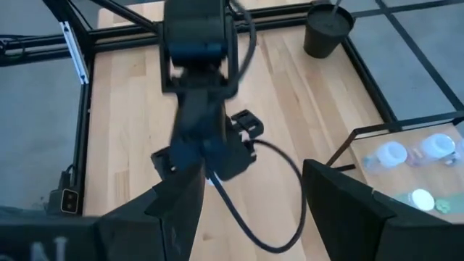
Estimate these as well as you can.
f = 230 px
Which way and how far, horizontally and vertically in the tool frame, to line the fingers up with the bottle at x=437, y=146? 282 millimetres to the right and 83 millimetres down
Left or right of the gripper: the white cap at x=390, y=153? right
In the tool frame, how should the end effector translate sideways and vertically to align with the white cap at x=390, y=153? 211 millimetres to the right and 90 millimetres down
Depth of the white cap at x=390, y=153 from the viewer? 323 millimetres
